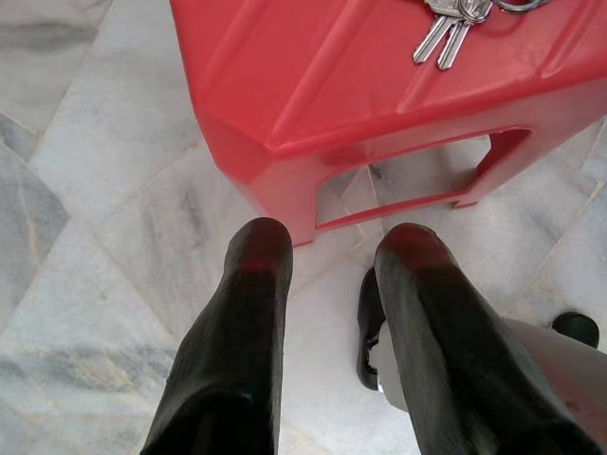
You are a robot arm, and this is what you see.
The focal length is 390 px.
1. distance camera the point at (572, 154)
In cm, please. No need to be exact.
61 centimetres from the camera.
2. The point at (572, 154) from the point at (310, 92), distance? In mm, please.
roughly 594 millimetres
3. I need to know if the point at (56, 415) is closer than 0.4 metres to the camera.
No
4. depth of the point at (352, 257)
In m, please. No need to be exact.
It's 0.62 metres away.
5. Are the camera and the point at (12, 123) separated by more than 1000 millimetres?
No
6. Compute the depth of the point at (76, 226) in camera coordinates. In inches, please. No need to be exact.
About 27 inches.
